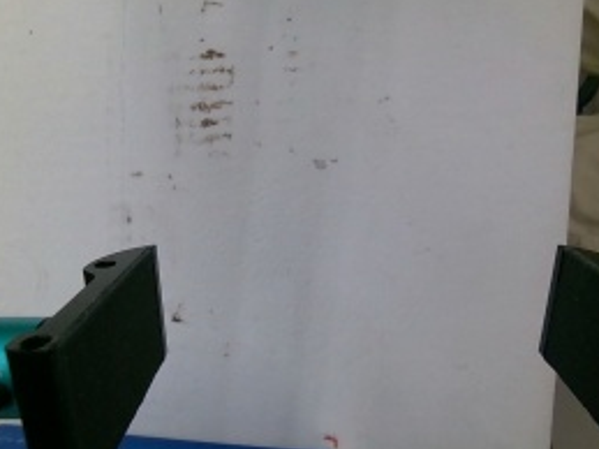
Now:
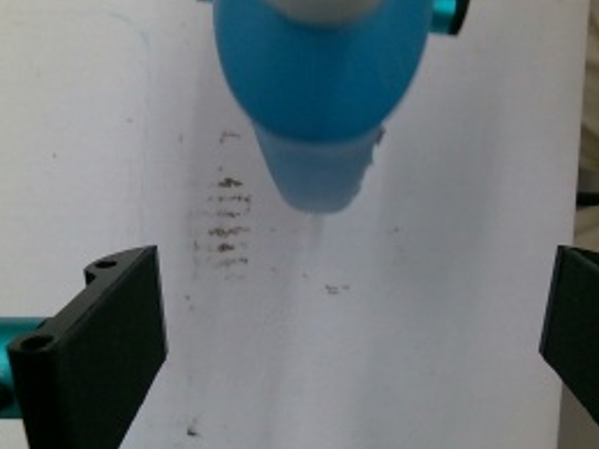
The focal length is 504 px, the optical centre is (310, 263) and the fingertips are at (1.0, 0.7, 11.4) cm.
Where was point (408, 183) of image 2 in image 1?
[399, 50]
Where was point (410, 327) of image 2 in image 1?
[403, 202]
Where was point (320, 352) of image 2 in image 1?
[308, 231]
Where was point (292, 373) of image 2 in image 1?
[279, 254]
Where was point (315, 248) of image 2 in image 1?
[302, 121]
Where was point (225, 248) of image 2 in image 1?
[208, 124]
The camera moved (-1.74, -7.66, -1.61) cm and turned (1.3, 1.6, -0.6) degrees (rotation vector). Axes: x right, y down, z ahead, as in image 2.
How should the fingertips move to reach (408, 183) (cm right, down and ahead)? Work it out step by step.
In image 1: (399, 50)
Lens distortion: small
Without the rotation = (399, 50) rotated by (-1.3, -1.6, 0.6) degrees = (386, 65)
Shift in y = 65 - 183 = -118 px
Pixels from centre = 65 - 263 = -198 px
Depth = (focal length * move down - pixels from centre * move ahead) / shift = (504 * (-7.66) - (-198) * (-1.61)) / (-118) = (-3860.64 - 318.78) / (-118) = -4179.42 / (-118) = 35.4 cm
Right of the camera = (x - centre x) * depth / focal length = (408 - 310) * 35.4 / 504 = 6.9 cm
Down from the camera = (y - centre y) * depth / focal length = (183 - 263) * 35.4 / 504 = -5.6 cm
Offset = (right, down, depth) - fingertips = (6.9, -5.6, 35.4) - (1.0, 0.7, 11.4) = (5.9, -6.3, 24.0) cm
Between the fingers? no
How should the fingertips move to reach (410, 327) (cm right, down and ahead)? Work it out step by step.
In image 1: (403, 202)
Lens distortion: small
Without the rotation = (403, 202) rotated by (-1.3, -1.6, 0.6) degrees = (389, 215)
Shift in y = 215 - 327 = -112 px
Pixels from centre = 215 - 263 = -48 px
Depth = (focal length * move down - pixels from centre * move ahead) / shift = (504 * (-7.66) - (-48) * (-1.61)) / (-112) = (-3860.64 - 77.28) / (-112) = -3937.92 / (-112) = 35.2 cm
Right of the camera = (x - centre x) * depth / focal length = (410 - 310) * 35.2 / 504 = 7.0 cm
Down from the camera = (y - centre y) * depth / focal length = (327 - 263) * 35.2 / 504 = 4.5 cm
Offset = (right, down, depth) - fingertips = (7.0, 4.5, 35.2) - (1.0, 0.7, 11.4) = (6.0, 3.8, 23.8) cm
Between the fingers? no
